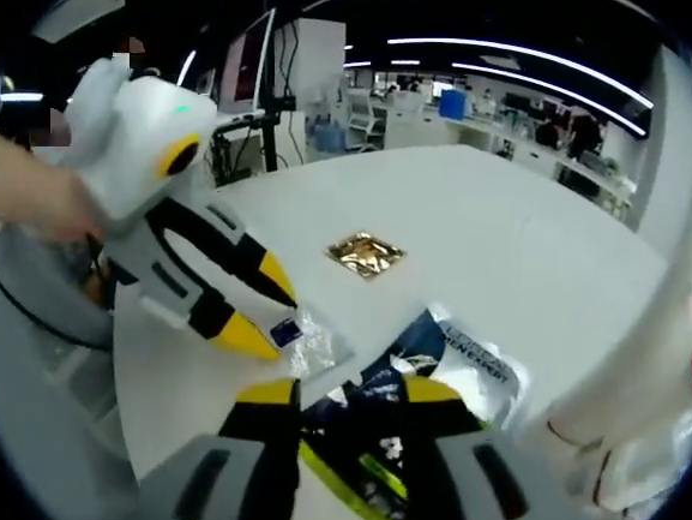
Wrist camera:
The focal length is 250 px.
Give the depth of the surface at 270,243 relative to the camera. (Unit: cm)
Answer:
Its depth is about 28.6 centimeters.
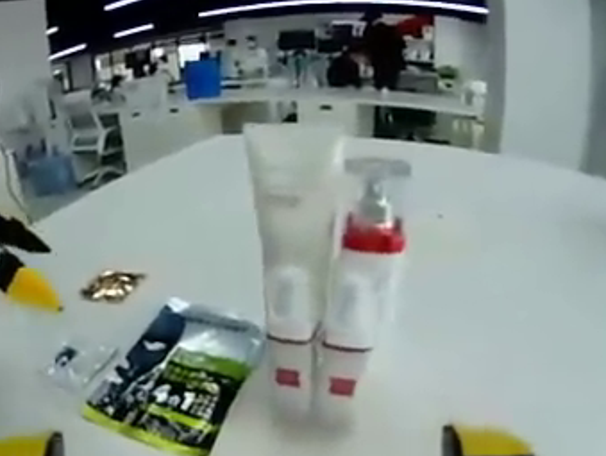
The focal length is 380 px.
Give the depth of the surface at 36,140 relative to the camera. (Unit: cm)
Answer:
Its depth is about 334.7 centimeters.
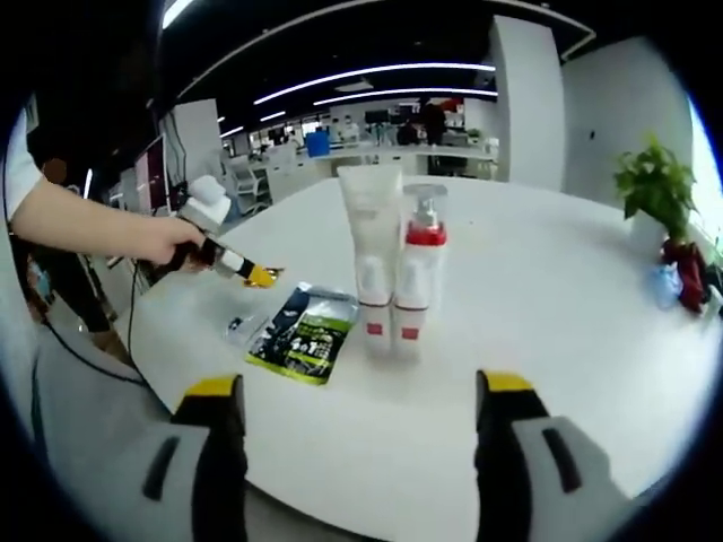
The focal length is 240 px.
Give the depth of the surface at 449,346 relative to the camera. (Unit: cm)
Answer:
Its depth is about 24.4 centimeters.
